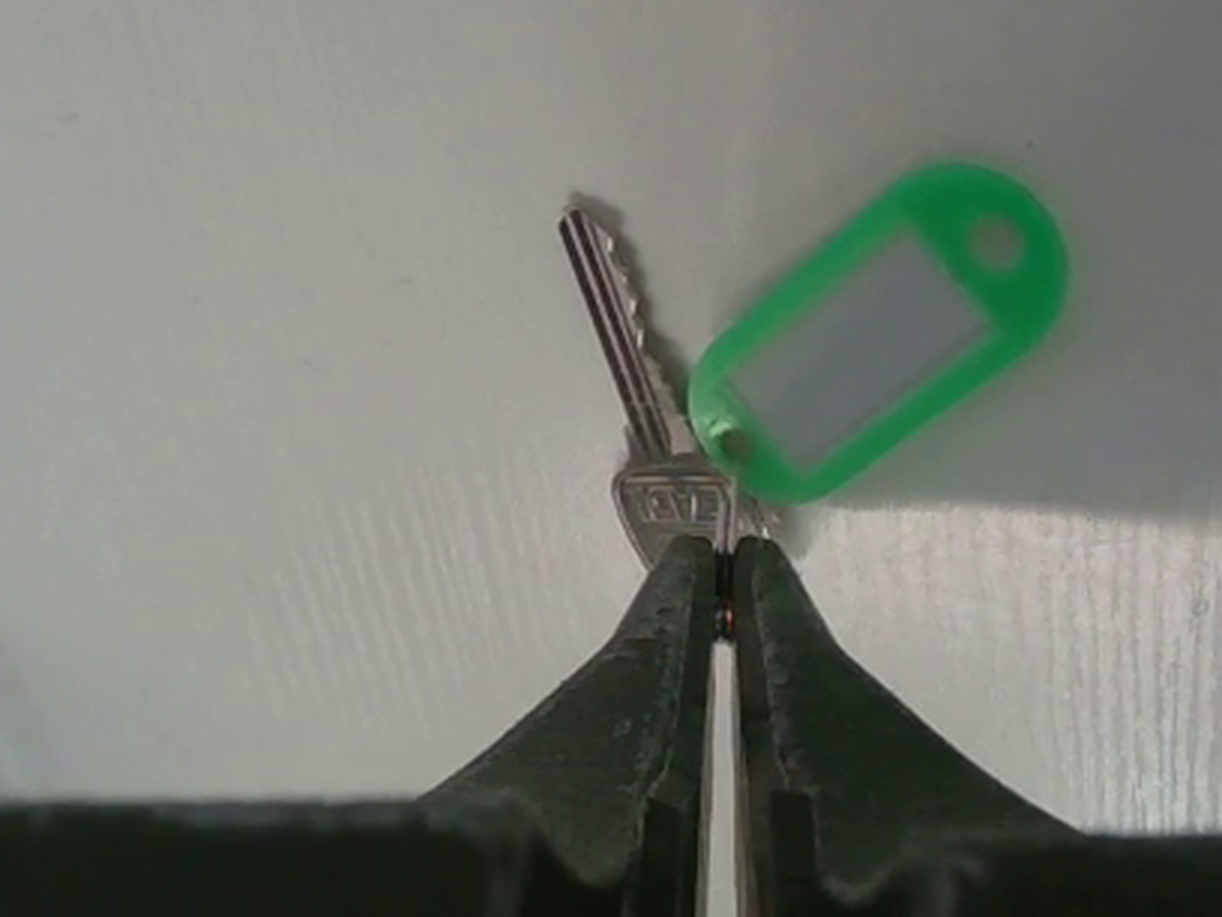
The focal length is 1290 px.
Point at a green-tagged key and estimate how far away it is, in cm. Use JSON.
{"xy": [917, 304], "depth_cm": 13.5}
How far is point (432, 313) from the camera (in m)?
0.170
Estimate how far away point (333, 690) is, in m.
0.223
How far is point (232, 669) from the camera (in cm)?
23.4
